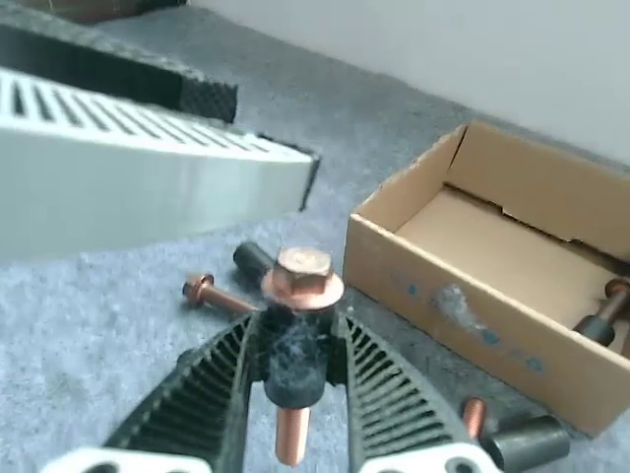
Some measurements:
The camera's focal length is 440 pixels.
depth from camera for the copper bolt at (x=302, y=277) 10.5 cm
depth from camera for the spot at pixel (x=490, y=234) 31.3 cm
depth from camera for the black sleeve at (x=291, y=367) 11.1 cm
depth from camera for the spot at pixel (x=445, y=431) 8.1 cm
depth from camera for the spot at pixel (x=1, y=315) 24.1 cm
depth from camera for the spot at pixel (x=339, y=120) 43.5 cm
